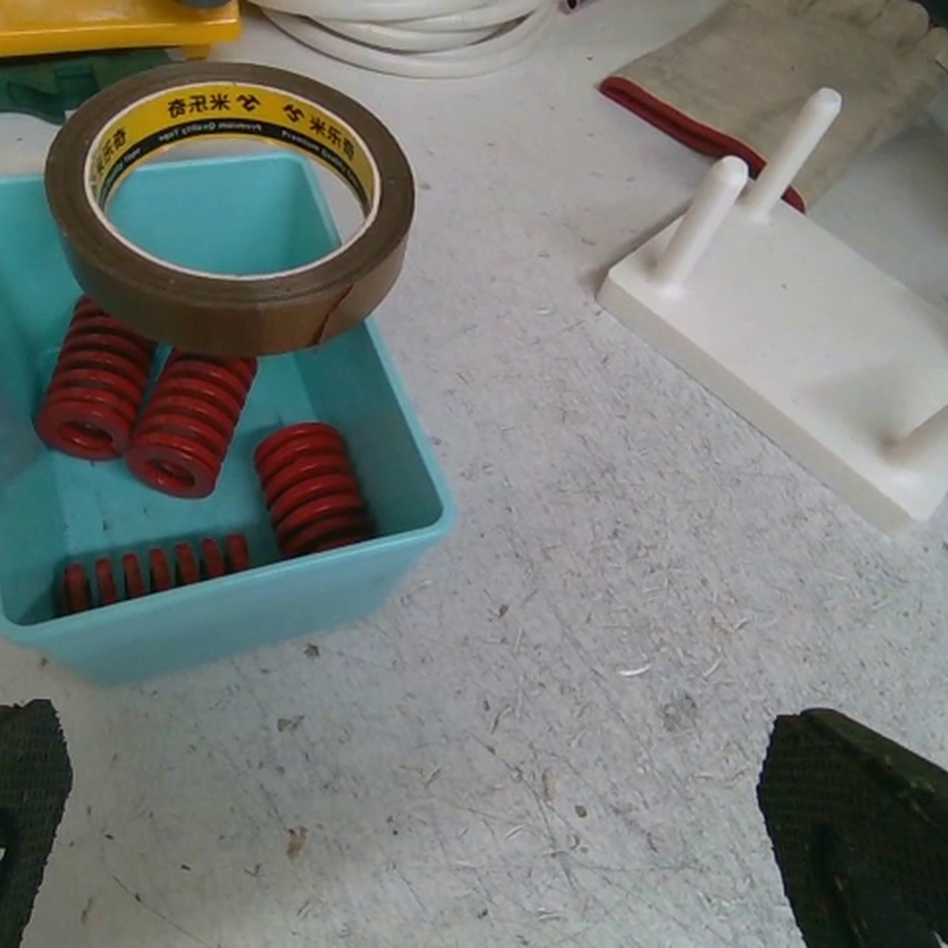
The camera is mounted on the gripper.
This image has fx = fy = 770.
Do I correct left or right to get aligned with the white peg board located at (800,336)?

Right.

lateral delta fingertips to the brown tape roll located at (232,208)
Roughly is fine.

Left by 6 cm.

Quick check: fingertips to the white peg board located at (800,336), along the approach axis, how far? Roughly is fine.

26 cm.

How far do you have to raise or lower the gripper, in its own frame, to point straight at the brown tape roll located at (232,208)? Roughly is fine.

Up by 4 cm.

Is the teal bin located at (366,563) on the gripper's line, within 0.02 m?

No.

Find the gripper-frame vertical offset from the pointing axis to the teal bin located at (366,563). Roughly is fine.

Down by 3 cm.

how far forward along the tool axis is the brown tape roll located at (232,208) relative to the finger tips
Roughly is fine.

20 cm.

